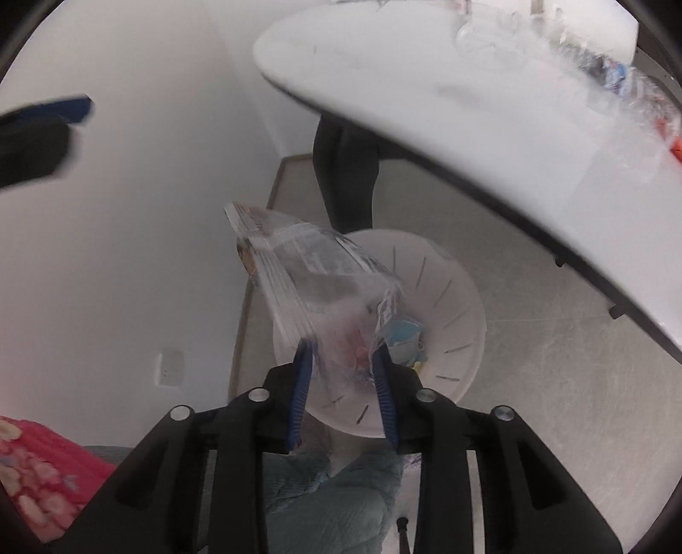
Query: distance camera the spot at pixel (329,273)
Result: about 0.117 m
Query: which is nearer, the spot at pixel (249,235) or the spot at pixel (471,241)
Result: the spot at pixel (249,235)
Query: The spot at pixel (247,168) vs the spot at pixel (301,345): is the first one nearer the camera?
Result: nope
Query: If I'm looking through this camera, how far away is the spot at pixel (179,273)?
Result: about 0.649 m
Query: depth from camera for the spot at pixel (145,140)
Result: about 0.460 m
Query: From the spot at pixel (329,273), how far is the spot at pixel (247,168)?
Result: about 1.003 m
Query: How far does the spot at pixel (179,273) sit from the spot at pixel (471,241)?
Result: about 0.973 m
